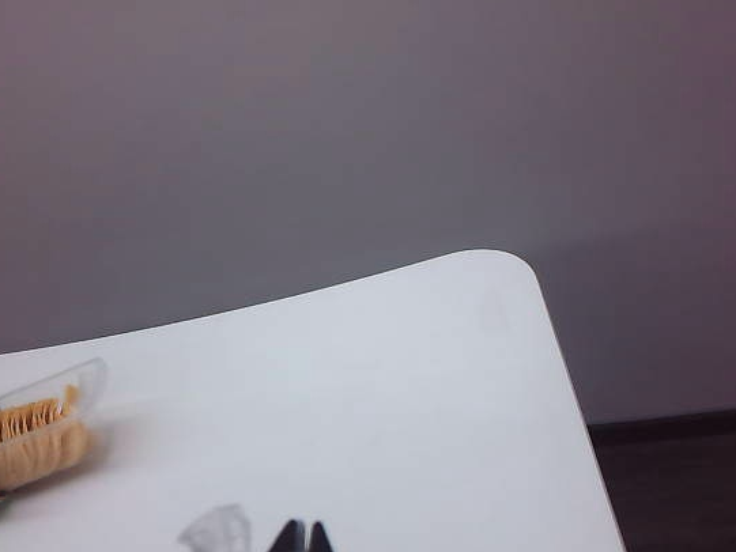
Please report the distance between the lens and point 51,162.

Around 79.1 cm.

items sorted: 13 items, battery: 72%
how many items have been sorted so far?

13 items have been sorted.

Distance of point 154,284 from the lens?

Around 91.5 cm.

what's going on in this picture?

a white table with a rounded corner stands by a grey wall, with a tan and see-through object at the left edge, another see-through object at the bottom and dark gripper tips next to it.

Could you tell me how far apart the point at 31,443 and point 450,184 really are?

Around 57.3 cm.

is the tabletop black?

no, it's white.

